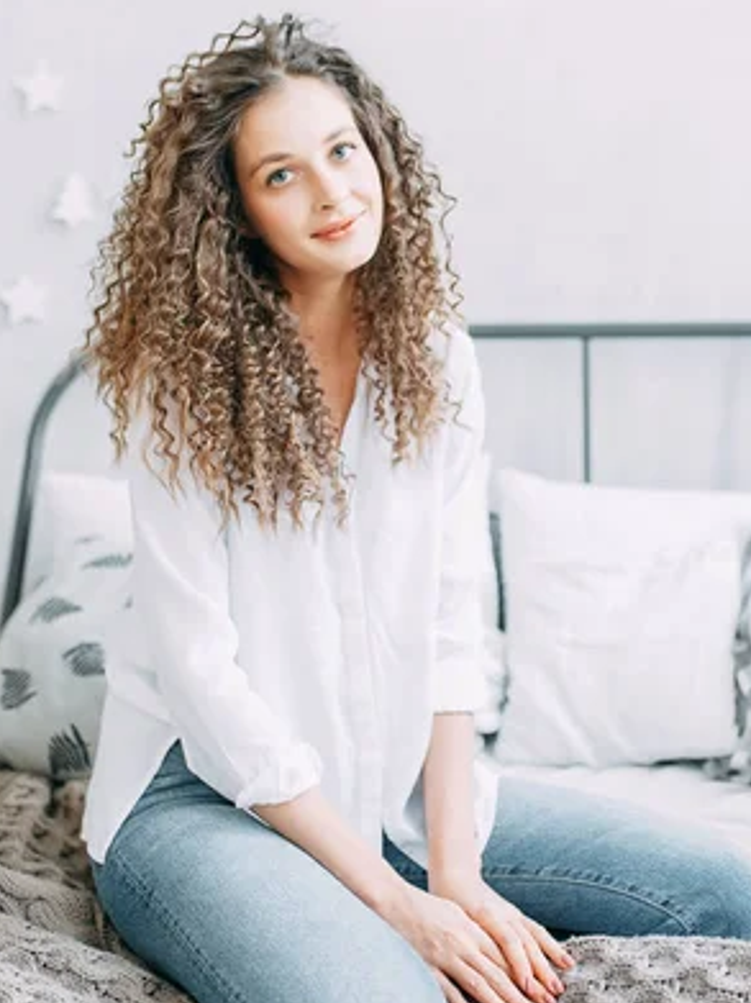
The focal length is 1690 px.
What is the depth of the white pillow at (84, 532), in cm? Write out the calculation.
Endpoints: (53, 470), (53, 573)
True span ≈ 14.6 cm
Span in pixels = 573 − 470 = 103 px
Distance = focal length × true span / span in pixels = 1690 × 14.6 / 103 = 239.6 cm
